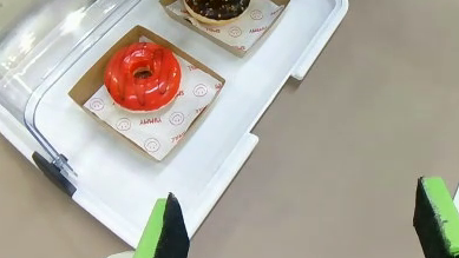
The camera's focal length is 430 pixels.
the red-glazed donut grasp width = 9 cm.
camera-to-red-glazed donut distance = 50 cm.
